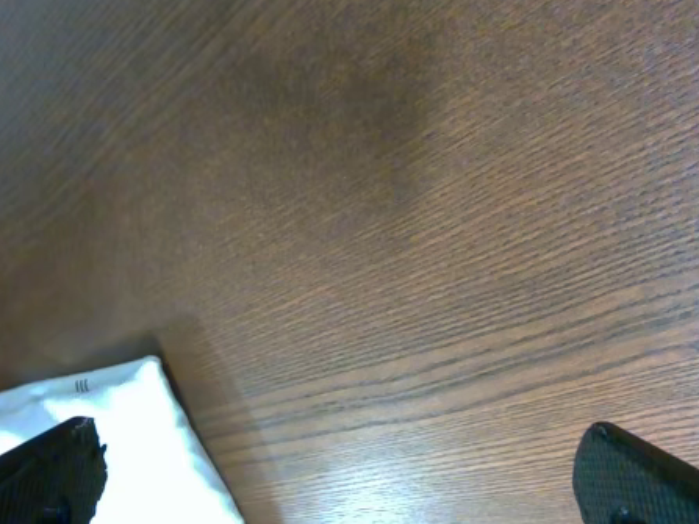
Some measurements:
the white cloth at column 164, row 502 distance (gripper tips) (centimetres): 25.8
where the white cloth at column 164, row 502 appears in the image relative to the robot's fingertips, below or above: below
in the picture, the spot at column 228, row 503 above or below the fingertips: below
